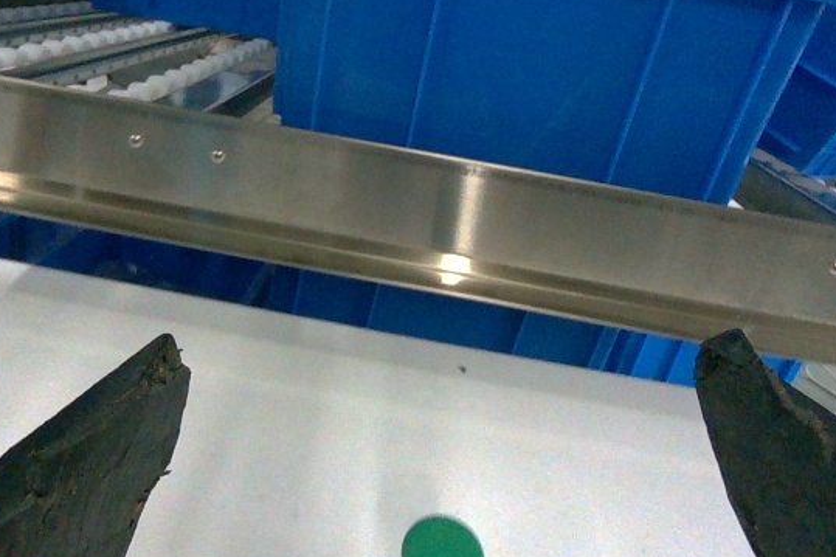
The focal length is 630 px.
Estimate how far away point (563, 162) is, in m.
0.416
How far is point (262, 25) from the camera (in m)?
0.860
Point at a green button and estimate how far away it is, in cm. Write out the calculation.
Position in the image: (441, 548)
Opposite edges: (402, 545), (481, 545)
Size in the image = 481 - 402 = 79 px
True size ~ 3.6 cm
Distance from the camera = focal length * true size / size in the image = 630 * 3.6 / 79 = 28.7 cm
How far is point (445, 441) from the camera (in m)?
0.425
